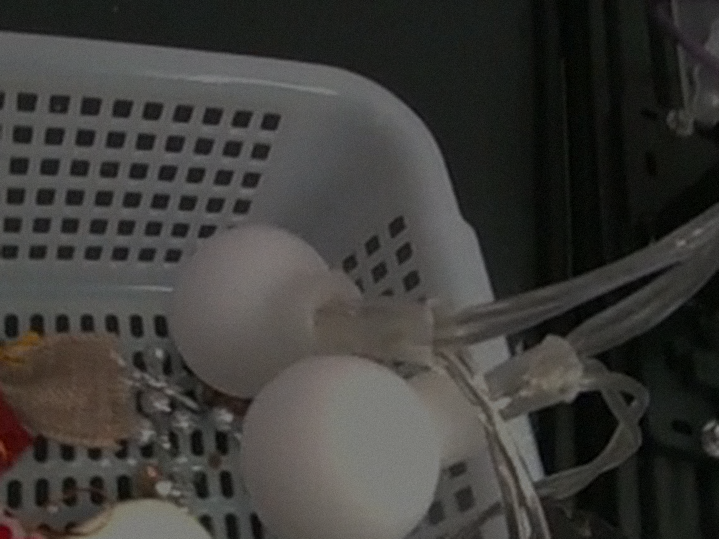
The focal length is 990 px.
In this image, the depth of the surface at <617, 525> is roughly forty-three centimetres.
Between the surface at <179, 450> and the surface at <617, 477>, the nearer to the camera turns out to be the surface at <179, 450>.
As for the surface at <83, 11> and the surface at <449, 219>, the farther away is the surface at <83, 11>.
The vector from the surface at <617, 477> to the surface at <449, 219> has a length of seventeen centimetres.
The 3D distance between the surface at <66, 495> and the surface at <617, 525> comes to twenty-three centimetres.
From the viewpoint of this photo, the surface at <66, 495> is thirty-three centimetres away.
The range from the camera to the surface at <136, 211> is thirty-six centimetres.
